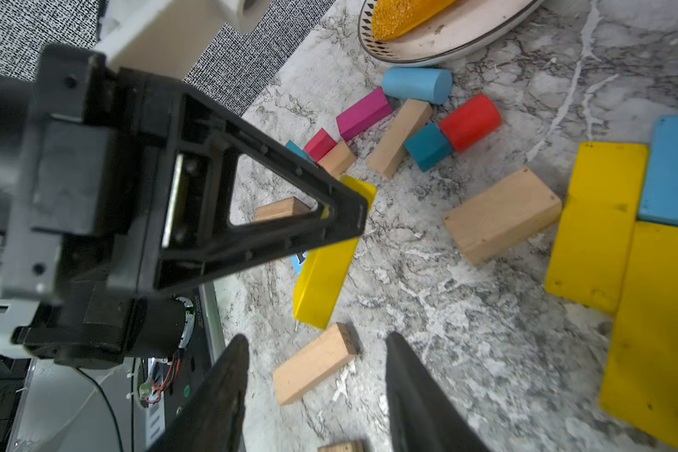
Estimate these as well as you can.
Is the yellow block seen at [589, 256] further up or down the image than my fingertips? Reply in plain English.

The yellow block seen at [589, 256] is further up in the image.

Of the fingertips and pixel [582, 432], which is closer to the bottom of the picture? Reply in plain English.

Pixel [582, 432] is closer to the bottom edge than the fingertips.

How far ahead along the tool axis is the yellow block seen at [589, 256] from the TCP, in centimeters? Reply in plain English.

That'd be 6.4 cm.

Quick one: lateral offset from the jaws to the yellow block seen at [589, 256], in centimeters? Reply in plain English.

Best guess: 15.0 cm to the right.

